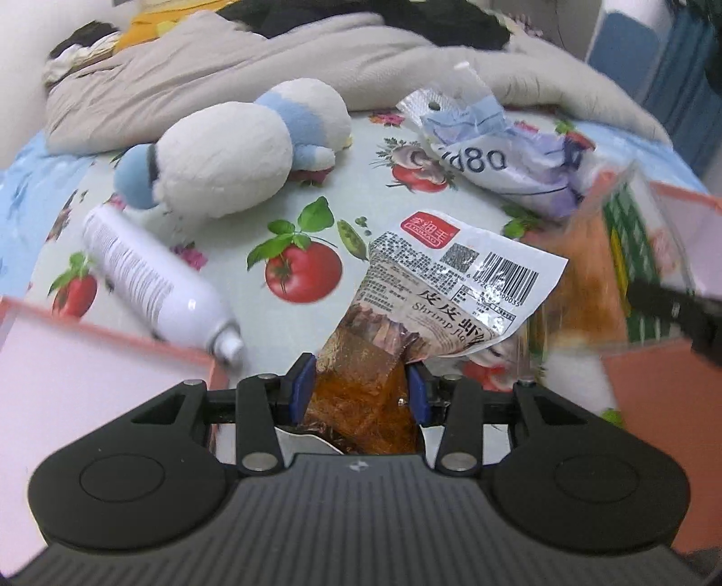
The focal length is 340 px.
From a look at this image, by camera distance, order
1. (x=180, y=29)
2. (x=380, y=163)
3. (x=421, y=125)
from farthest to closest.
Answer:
(x=180, y=29) → (x=421, y=125) → (x=380, y=163)

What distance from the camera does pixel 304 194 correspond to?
1.171 feet

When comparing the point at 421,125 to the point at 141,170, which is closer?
the point at 141,170

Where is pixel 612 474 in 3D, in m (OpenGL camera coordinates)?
(0.051, -0.038, -0.045)

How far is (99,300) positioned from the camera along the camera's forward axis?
10.48 inches

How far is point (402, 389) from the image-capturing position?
13.5 cm

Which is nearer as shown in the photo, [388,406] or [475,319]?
[388,406]

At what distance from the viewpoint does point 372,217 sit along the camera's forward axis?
34.1 cm

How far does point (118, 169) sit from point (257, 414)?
0.963ft

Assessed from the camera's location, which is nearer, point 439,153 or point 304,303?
point 304,303

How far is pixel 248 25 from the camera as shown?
64.7 cm

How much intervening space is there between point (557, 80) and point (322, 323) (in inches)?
26.31

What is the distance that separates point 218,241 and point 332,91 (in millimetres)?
210

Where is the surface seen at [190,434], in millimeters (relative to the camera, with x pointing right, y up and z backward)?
(-41, -36, -68)

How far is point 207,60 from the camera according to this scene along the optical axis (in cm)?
47.9

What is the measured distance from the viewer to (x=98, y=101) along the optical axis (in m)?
0.46

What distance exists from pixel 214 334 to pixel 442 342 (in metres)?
0.15

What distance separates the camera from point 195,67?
43.4 cm

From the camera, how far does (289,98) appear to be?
1.018 feet

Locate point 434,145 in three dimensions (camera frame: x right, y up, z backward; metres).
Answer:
(0.094, 0.174, -0.392)

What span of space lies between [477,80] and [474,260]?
0.40 metres

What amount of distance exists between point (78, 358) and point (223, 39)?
69.1 centimetres

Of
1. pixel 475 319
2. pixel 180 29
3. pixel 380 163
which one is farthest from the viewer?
pixel 180 29
